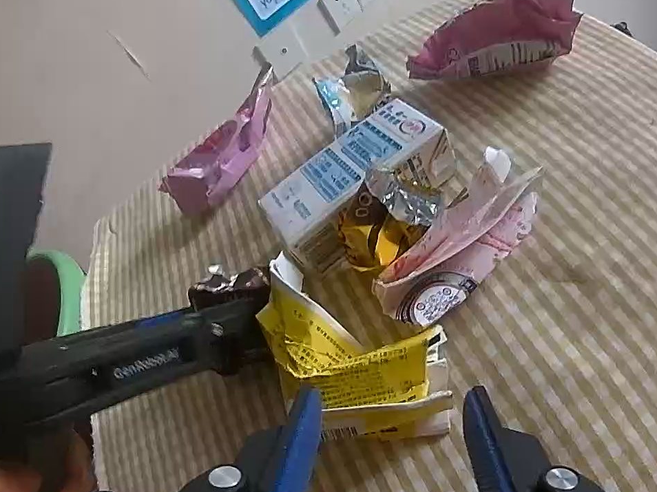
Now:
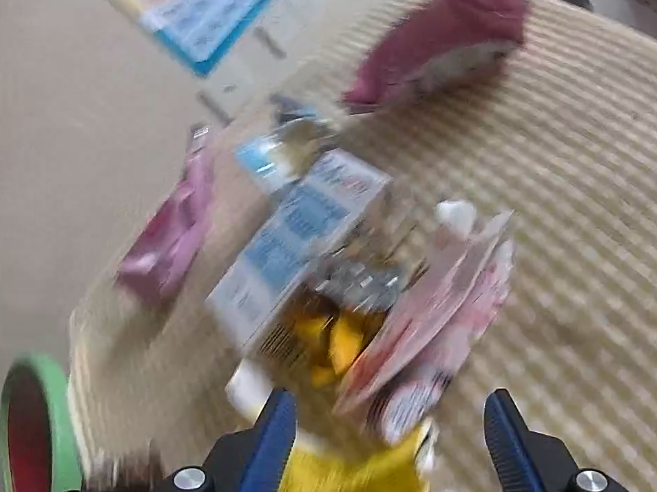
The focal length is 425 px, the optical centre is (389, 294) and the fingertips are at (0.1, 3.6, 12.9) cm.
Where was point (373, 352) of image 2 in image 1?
[411, 256]
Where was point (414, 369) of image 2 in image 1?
[445, 275]
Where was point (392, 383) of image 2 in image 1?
[426, 281]
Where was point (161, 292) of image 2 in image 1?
[208, 198]
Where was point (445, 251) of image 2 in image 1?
[484, 186]
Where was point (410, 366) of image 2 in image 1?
[443, 268]
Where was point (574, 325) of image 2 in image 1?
[580, 267]
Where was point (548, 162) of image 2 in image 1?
[575, 144]
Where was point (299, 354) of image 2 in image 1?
[338, 257]
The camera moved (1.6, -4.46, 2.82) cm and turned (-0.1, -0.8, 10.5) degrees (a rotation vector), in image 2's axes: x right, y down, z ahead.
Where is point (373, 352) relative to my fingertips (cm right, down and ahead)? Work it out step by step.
Same point in image 1: (411, 256)
Lens distortion: small
Corrected for the turn = (411, 256) rotated by (0.1, 0.8, -10.5) degrees = (410, 251)
Shift in y = 251 - 352 = -101 px
Pixels from centre = 251 - 294 = -43 px
Depth = (focal length × move down - pixels from centre × move ahead) / shift = (425 × (-4.46) - (-43) × 2.82) / (-101) = (-1895.5 - (-121.26)) / (-101) = -1774.24 / (-101) = 17.6 cm
Right of the camera = (x - centre x) × depth / focal length = (373 - 389) × 17.6 / 425 = -0.7 cm
Down from the camera = (y - centre y) × depth / focal length = (352 - 294) × 17.6 / 425 = 2.4 cm
Offset = (right, down, depth) - fingertips = (-0.7, 2.4, 17.6) - (0.1, 3.6, 12.9) = (-0.8, -1.2, 4.7) cm
If I closed now, would that point be between the fingertips? no
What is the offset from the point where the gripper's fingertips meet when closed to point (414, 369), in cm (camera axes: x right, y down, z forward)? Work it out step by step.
Same point in image 1: (445, 275)
Lens distortion: small
Corrected for the turn = (445, 275) rotated by (0.1, 0.8, -10.5) degrees = (447, 264)
Shift in y = 264 - 369 = -105 px
Pixels from centre = 264 - 294 = -30 px
Depth = (focal length × move down - pixels from centre × move ahead) / shift = (425 × (-4.46) - (-30) × 2.82) / (-105) = (-1895.5 - (-84.6)) / (-105) = -1810.9 / (-105) = 17.2 cm
Right of the camera = (x - centre x) × depth / focal length = (414 - 389) × 17.2 / 425 = 1.0 cm
Down from the camera = (y - centre y) × depth / focal length = (369 - 294) × 17.2 / 425 = 3.0 cm
Offset = (right, down, depth) - fingertips = (1.0, 3.0, 17.2) - (0.1, 3.6, 12.9) = (0.9, -0.6, 4.3) cm
If I closed now, would that point be between the fingertips? no
